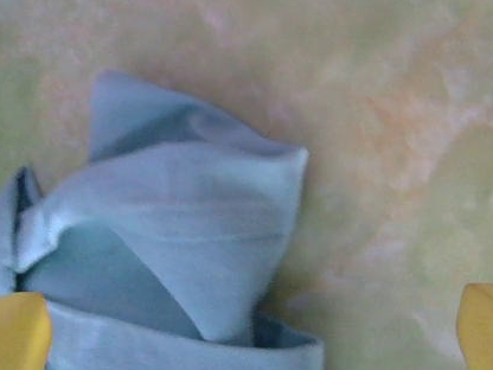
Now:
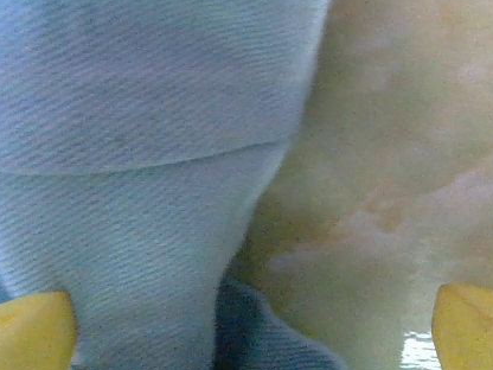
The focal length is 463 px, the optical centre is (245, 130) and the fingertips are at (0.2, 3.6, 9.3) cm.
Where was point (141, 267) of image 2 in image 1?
[230, 281]
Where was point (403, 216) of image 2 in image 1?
[344, 268]
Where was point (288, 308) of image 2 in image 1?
[297, 326]
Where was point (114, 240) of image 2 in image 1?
[219, 268]
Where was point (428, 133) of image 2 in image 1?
[350, 229]
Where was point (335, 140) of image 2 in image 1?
[312, 235]
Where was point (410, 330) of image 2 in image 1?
[354, 325]
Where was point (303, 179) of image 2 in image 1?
[300, 256]
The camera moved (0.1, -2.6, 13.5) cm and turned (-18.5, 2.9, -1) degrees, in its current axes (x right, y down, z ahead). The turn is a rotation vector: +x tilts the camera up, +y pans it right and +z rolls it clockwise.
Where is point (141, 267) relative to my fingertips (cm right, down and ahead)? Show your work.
In image 1: (230, 281)
Lens distortion: small
Without the rotation = (230, 281) rotated by (18.5, -2.9, 1) degrees = (206, 126)
Parallax in y = 126 - 267 = -141 px
Pixels from centre = 126 - 130 = -4 px
Depth = (focal length · move down - pixels from centre · move ahead) / parallax = (463 · (-2.6) - (-4) · 13.5) / (-141) = (-1203.8 - (-54)) / (-141) = -1149.8 / (-141) = 8.2 cm
Right of the camera = (x - centre x) · depth / focal length = (141 - 245) · 8.2 / 463 = -1.8 cm
Down from the camera = (y - centre y) · depth / focal length = (267 - 130) · 8.2 / 463 = 2.4 cm
Offset = (right, down, depth) - fingertips = (-1.8, 2.4, 8.2) - (0.2, 3.6, 9.3) = (-2.0, -1.2, -1.1) cm
Between the fingers? maybe
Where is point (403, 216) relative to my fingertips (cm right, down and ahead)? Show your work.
In image 1: (344, 268)
Lens distortion: small
Without the rotation = (344, 268) rotated by (18.5, -2.9, 1) degrees = (315, 115)
Parallax in y = 115 - 216 = -101 px
Pixels from centre = 115 - 130 = -15 px
Depth = (focal length · move down - pixels from centre · move ahead) / parallax = (463 · (-2.6) - (-15) · 13.5) / (-101) = (-1203.8 - (-202.5)) / (-101) = -1001.3 / (-101) = 9.9 cm
Right of the camera = (x - centre x) · depth / focal length = (403 - 245) · 9.9 / 463 = 3.4 cm
Down from the camera = (y - centre y) · depth / focal length = (216 - 130) · 9.9 / 463 = 1.8 cm
Offset = (right, down, depth) - fingertips = (3.4, 1.8, 9.9) - (0.2, 3.6, 9.3) = (3.2, -1.8, 0.6) cm
Between the fingers? maybe
